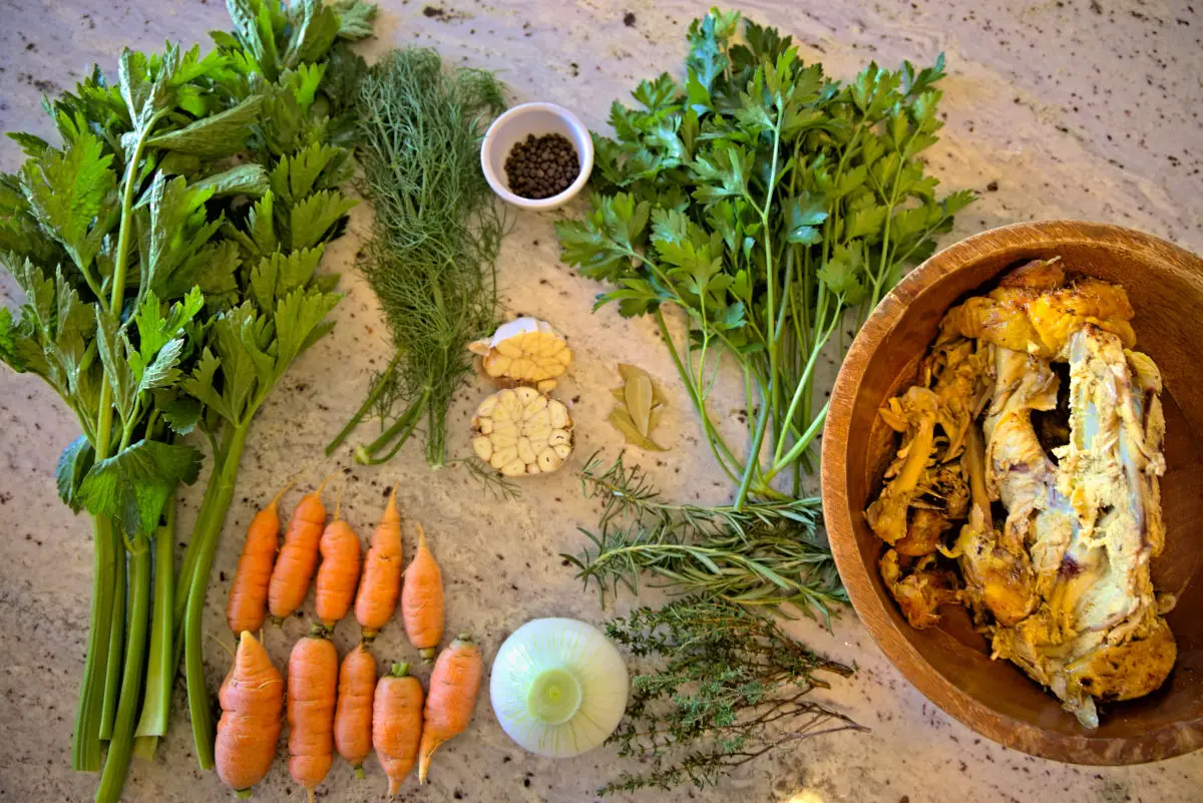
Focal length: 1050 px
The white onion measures 7.9 centimetres across.
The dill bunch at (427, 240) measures 8.0 centimetres across.
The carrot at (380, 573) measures 2.2 centimetres across.
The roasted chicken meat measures 15.7 centimetres across.
